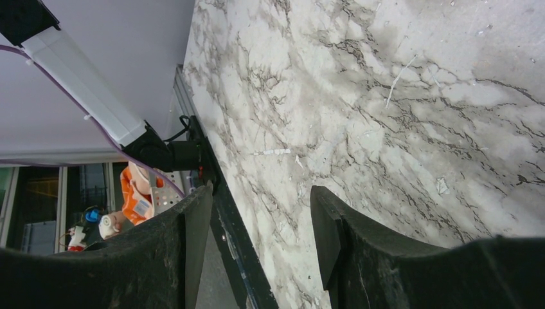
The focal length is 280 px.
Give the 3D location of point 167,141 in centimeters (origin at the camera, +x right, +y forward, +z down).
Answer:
(-22.5, 58.4, -3.0)

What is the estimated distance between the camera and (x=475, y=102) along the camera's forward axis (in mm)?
168

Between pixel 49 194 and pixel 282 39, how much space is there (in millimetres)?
2459

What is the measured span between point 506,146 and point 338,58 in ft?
0.502

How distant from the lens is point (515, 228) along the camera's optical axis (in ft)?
0.507

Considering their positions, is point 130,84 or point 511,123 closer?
point 511,123

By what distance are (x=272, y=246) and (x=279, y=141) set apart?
0.467ft

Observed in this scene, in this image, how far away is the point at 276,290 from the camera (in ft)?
1.213

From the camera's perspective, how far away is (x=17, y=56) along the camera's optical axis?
58.5 centimetres

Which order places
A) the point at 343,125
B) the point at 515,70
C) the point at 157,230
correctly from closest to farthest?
the point at 157,230 < the point at 515,70 < the point at 343,125

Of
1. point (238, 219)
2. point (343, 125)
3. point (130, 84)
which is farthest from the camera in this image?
point (130, 84)

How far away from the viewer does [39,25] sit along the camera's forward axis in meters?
0.370

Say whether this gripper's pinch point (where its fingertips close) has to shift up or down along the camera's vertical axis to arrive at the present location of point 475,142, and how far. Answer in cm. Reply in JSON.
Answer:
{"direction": "up", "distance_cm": 2.7}

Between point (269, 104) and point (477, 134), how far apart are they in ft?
0.797

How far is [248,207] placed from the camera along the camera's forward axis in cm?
43.0

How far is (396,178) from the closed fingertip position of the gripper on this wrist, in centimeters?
12.1

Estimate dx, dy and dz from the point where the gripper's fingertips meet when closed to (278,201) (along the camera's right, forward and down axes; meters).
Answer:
(0.012, 0.207, 0.039)

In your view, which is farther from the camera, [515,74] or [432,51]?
[432,51]

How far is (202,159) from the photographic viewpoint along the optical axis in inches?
22.61

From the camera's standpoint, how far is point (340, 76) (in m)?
0.258

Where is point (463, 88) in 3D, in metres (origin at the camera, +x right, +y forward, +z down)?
(0.118, 0.173, -0.043)

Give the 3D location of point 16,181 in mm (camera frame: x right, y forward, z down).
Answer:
(-1888, 2014, 186)

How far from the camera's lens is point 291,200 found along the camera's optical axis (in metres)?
0.334

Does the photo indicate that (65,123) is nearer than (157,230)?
No

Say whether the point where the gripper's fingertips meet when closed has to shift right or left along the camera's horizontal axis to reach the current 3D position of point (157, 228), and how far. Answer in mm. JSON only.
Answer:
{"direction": "left", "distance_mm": 30}

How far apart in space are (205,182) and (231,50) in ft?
0.860

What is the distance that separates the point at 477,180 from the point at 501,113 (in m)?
0.041
